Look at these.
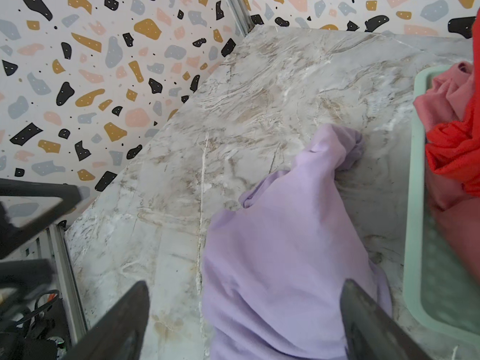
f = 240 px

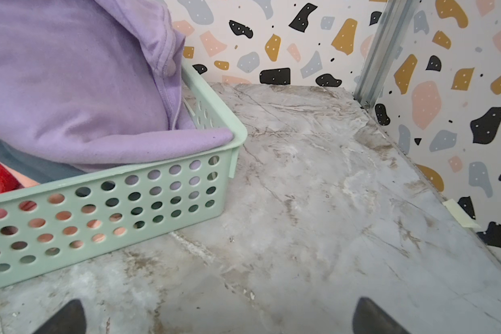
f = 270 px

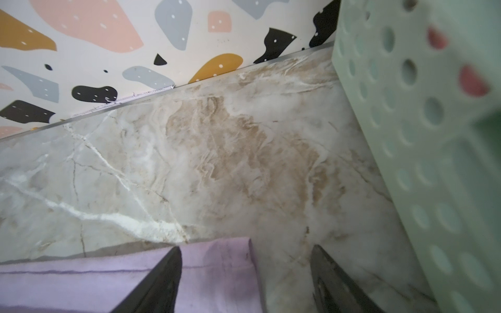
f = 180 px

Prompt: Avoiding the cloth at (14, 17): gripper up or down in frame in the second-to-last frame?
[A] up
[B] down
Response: B

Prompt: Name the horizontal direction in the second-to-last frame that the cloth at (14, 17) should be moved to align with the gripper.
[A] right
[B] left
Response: A

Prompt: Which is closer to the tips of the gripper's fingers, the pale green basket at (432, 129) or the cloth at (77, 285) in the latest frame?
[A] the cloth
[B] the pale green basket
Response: B

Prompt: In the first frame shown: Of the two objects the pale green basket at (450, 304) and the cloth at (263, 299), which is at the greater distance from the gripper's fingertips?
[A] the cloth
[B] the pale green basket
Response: B

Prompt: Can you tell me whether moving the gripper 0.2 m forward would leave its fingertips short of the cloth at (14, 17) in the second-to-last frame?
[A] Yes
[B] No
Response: B

